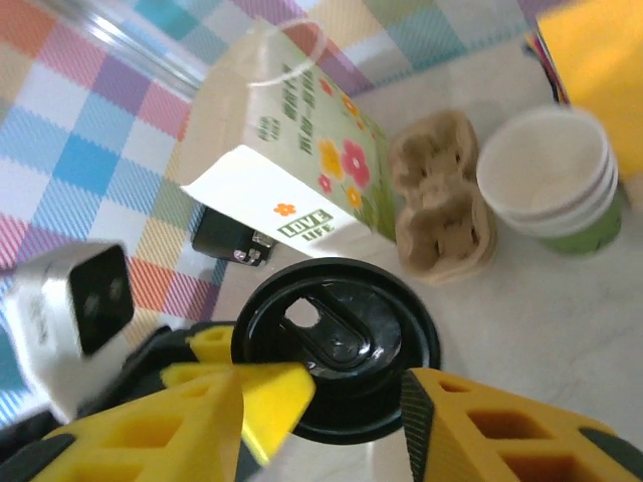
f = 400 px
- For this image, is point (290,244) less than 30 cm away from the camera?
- No
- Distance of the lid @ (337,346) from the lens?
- Roughly 17.9 cm
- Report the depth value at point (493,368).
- Roughly 39.5 cm
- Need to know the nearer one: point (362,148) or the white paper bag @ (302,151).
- The white paper bag @ (302,151)
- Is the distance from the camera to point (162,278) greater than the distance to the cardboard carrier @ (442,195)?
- Yes
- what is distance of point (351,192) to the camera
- Roughly 47.9 cm
